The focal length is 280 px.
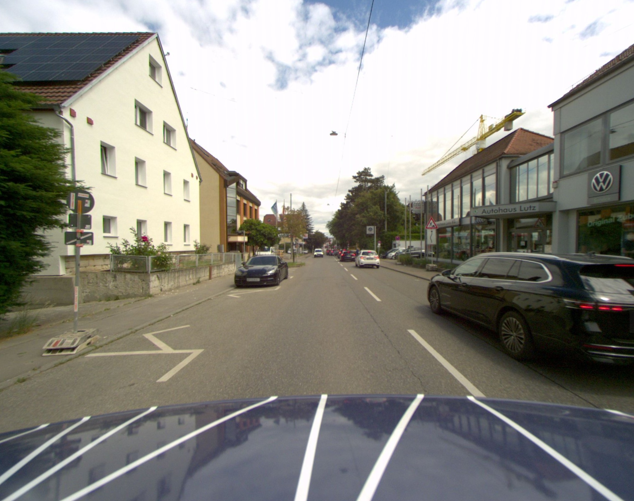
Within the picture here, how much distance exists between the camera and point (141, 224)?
1382 centimetres

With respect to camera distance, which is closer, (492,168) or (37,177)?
(37,177)

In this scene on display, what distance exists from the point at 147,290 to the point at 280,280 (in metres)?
5.49

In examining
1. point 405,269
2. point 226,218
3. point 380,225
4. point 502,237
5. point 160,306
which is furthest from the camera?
point 380,225

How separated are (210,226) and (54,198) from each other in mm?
20197

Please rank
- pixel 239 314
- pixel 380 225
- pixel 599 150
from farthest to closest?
pixel 380 225, pixel 599 150, pixel 239 314

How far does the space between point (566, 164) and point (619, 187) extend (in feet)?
9.19

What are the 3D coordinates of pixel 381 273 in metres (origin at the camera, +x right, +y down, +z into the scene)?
(3.68, 1.35, 16.17)

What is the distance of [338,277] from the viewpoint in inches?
588

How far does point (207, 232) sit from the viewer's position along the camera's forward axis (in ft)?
82.7

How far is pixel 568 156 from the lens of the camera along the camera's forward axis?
38.1ft

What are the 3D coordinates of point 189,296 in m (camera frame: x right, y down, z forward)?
(-4.78, 1.73, 10.85)

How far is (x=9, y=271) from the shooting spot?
507 centimetres

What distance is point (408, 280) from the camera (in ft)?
42.8

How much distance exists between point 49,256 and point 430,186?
2673 centimetres

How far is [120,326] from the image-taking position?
6.76m

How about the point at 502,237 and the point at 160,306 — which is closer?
the point at 160,306

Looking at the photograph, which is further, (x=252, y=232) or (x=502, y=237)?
(x=252, y=232)

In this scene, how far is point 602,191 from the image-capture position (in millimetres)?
9795

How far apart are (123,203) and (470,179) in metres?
19.9

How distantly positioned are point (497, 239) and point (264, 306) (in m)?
14.2

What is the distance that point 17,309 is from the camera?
5.59 metres

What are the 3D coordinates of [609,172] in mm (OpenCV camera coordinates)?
(10098, -2698, 9549)
